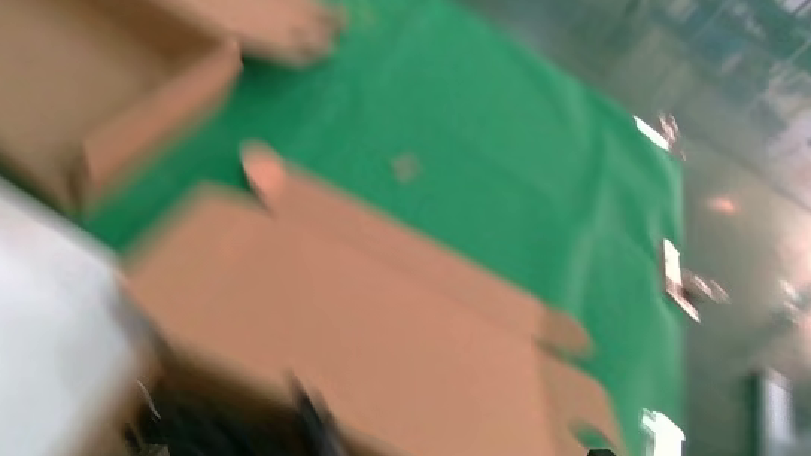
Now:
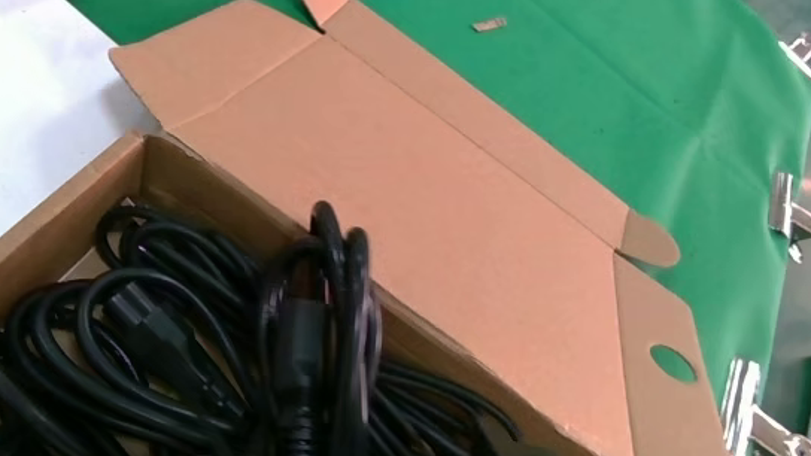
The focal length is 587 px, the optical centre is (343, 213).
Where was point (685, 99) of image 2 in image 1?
[574, 196]
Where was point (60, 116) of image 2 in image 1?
[78, 329]
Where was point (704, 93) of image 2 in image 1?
[589, 187]
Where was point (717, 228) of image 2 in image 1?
[617, 304]
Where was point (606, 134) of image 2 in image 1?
[514, 242]
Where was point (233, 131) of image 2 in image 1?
[220, 323]
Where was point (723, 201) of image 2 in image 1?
[619, 279]
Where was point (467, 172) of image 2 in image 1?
[405, 305]
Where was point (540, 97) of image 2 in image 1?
[456, 222]
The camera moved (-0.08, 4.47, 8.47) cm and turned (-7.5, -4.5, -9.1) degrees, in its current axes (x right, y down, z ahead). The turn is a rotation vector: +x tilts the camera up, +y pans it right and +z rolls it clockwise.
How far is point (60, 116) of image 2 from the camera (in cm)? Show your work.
In image 1: (78, 329)
Lens distortion: small
Corrected for the turn = (78, 329) rotated by (7.5, 4.5, 9.1) degrees = (126, 211)
Disparity in y = 211 - 116 = 95 px
Pixels from centre = 211 - 213 = -2 px
Depth = (focal length * move down - pixels from centre * move ahead) / disparity = (587 * 4.47 - (-2) * 8.47) / 95 = (2623.89 - (-16.94)) / 95 = 2640.83 / 95 = 27.8 cm
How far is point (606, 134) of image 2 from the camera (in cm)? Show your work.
In image 1: (514, 242)
Lens distortion: small
Corrected for the turn = (514, 242) rotated by (7.5, 4.5, 9.1) degrees = (564, 196)
Disparity in y = 196 - 134 = 62 px
Pixels from centre = 196 - 213 = -17 px
Depth = (focal length * move down - pixels from centre * move ahead) / disparity = (587 * 4.47 - (-17) * 8.47) / 62 = (2623.89 - (-143.99)) / 62 = 2767.88 / 62 = 44.6 cm
